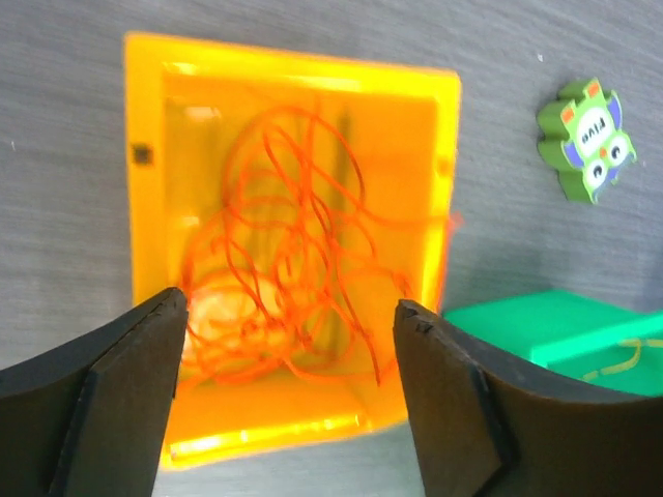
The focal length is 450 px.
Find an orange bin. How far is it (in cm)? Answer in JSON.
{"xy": [292, 145], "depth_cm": 22.7}
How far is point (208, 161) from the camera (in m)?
0.21
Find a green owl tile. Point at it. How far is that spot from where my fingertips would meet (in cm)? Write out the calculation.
Where the fingertips would meet: pixel (287, 304), depth ≈ 14.9 cm
Green owl tile: pixel (585, 147), depth ≈ 28.0 cm
Ahead = object depth - fingertip depth = 28.0 - 14.9 = 13.1 cm
Right of the fingertips ≈ 18.5 cm
Down from the fingertips ≈ -8.3 cm
Distance = sqrt(ahead^2 + right^2 + down^2) = sqrt(13.1^2 + 18.5^2 + (-8.3)^2) = 24.1 cm
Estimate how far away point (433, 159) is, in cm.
17.8
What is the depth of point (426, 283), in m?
0.19
